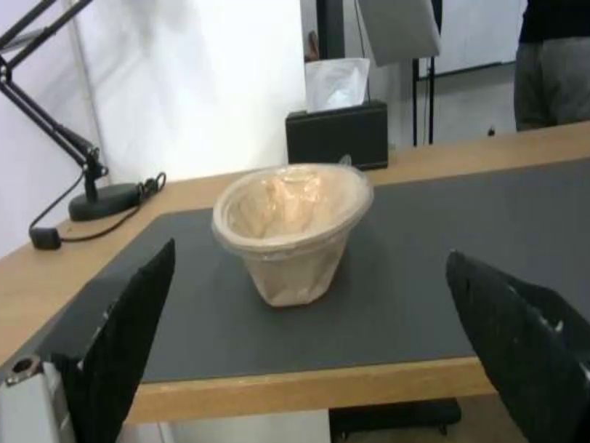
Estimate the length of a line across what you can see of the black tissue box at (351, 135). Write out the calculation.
True span ≈ 19.1 cm
Edges: (286, 137), (387, 134)
Span in pixels = √((387 − 286)² + (137 − 134)²) = 101 px
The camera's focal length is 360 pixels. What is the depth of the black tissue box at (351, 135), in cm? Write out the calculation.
Distance from the camera = focal length × true span ÷ span in pixels = 360 × 19.1 ÷ 101 = 68.1 cm
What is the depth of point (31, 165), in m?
0.888
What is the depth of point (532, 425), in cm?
8.7
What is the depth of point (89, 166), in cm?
70.6
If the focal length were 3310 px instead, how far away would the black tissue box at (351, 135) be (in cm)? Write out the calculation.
Distance from the camera = focal length × true span ÷ span in pixels = 3310 × 19.1 ÷ 101 = 626.0 cm
